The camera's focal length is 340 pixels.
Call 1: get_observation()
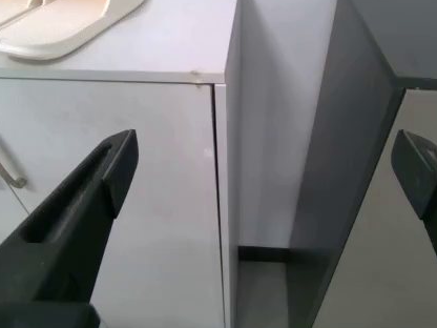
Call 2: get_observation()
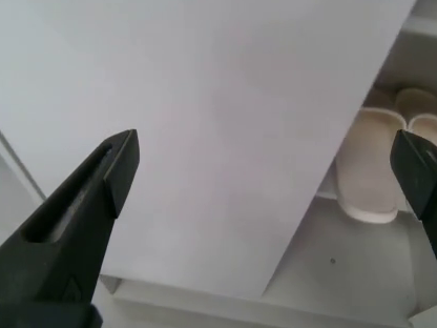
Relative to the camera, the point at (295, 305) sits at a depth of 545 millimeters.
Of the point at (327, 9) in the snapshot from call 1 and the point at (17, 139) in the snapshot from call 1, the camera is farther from the point at (327, 9) in the snapshot from call 1.
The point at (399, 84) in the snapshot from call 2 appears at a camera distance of 519 millimeters.
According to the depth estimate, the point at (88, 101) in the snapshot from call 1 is 375 millimeters from the camera.
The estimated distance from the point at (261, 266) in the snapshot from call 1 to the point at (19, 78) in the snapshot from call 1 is 841 millimeters.
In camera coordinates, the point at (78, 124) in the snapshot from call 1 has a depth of 395 millimeters.
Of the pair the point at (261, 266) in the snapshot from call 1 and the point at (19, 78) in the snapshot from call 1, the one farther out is the point at (261, 266) in the snapshot from call 1.
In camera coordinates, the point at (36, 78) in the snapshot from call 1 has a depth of 360 millimeters.
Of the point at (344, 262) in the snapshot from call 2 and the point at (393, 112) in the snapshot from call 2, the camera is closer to the point at (393, 112) in the snapshot from call 2.
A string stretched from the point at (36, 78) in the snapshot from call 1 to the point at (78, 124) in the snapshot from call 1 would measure 62 millimeters.
